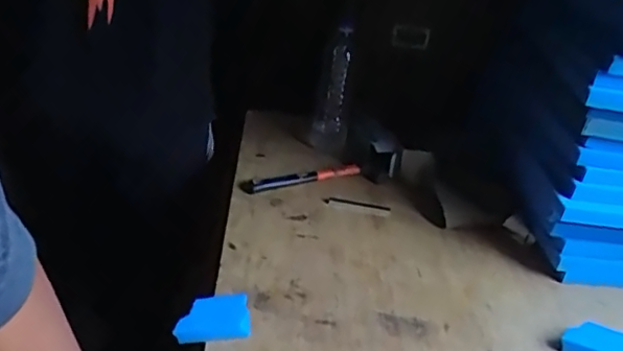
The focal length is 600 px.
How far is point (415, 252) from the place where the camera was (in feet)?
3.35

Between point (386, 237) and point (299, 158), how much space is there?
0.34 m

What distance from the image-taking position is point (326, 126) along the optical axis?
127.5 centimetres

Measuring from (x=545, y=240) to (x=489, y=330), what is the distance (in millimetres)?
233

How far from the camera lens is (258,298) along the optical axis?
0.86 metres

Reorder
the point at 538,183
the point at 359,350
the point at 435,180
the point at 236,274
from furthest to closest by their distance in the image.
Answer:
1. the point at 435,180
2. the point at 538,183
3. the point at 236,274
4. the point at 359,350

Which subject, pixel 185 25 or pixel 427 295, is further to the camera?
pixel 185 25

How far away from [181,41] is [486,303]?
0.78 m

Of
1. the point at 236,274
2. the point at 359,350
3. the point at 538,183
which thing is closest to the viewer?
the point at 359,350

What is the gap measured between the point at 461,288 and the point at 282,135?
0.55 metres

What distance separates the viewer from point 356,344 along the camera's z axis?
0.82m

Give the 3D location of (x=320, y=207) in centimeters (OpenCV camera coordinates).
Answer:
(1.6, 5.8, 110.1)

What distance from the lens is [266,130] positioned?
4.404ft

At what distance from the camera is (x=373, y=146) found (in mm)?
1221

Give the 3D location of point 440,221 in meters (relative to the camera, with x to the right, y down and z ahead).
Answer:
(0.230, 0.083, 1.068)

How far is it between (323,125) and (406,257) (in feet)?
1.26

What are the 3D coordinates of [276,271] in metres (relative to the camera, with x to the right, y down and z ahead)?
(-0.053, 0.145, 0.907)

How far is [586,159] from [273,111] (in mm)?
661

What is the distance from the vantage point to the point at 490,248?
1061 mm

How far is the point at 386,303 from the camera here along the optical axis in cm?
88.1

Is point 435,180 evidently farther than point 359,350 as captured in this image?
Yes

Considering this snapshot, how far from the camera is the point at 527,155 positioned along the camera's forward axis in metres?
1.07

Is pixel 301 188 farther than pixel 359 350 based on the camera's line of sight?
Yes
